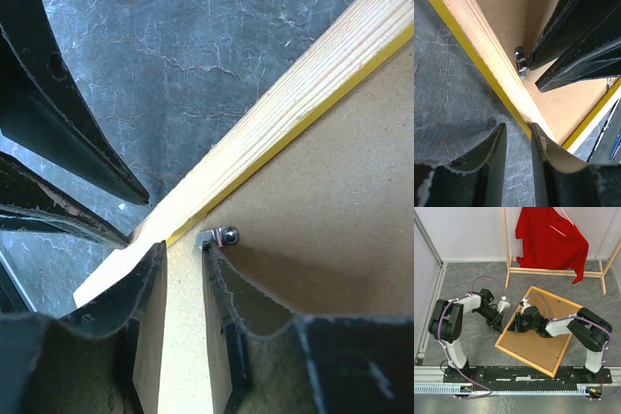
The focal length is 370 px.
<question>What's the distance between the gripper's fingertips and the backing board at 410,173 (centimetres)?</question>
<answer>8.4 centimetres</answer>
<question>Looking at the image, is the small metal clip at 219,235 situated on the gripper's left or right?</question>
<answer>right</answer>
